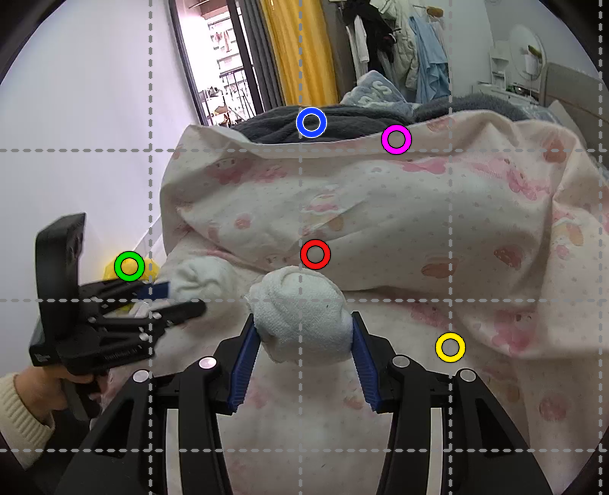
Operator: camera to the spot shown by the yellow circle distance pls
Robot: 0.173 m.
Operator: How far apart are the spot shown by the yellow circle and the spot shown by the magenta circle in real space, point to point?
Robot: 0.198 m.
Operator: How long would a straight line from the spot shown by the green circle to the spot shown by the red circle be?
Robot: 1.091 m.
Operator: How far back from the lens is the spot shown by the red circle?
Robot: 0.221 m.
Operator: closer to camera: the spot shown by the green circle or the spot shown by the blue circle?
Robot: The spot shown by the blue circle.
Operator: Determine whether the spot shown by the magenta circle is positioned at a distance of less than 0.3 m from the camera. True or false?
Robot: True.
